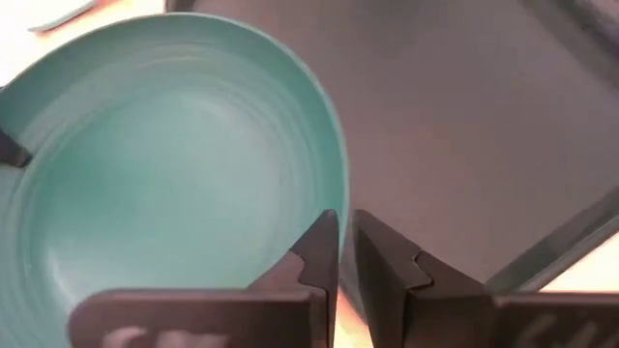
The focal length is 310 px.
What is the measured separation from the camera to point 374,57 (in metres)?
0.317

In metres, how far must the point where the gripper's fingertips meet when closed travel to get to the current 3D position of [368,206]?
0.183

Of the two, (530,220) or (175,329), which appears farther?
(530,220)

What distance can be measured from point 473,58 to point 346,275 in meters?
0.244

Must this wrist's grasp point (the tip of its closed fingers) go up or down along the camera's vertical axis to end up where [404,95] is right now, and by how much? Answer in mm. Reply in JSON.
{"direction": "up", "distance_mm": 95}

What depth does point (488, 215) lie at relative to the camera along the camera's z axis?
277mm

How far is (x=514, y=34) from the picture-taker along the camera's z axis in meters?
0.312

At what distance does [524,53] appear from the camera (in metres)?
0.307

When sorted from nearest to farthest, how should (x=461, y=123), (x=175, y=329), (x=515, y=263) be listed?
(x=175, y=329)
(x=515, y=263)
(x=461, y=123)

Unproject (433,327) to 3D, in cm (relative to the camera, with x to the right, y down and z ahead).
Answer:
(1.9, 2.4, 4.8)

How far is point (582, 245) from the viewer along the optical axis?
255 mm

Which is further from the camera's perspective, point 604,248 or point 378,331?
point 604,248

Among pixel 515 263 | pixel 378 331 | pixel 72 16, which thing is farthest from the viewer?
pixel 72 16

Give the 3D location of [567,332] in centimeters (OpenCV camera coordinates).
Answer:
(2.9, 1.8, 3.5)

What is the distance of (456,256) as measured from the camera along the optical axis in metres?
0.272

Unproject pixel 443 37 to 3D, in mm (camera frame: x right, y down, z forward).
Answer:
(136, -138, 316)

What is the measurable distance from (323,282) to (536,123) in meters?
0.320

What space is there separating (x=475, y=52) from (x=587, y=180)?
15.4cm

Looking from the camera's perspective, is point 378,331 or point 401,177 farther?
point 401,177

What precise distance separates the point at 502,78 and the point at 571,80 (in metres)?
0.063

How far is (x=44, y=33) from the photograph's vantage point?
13.71 inches

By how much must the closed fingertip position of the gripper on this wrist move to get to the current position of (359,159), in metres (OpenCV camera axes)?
(0.036, -0.032, 0.187)

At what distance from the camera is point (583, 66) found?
29.9cm

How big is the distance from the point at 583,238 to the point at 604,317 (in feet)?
0.979

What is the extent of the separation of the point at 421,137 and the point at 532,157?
3.98 inches

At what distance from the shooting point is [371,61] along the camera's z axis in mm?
316

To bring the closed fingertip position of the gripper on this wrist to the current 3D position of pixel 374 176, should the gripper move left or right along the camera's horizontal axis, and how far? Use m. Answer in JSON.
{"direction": "right", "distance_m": 0.050}
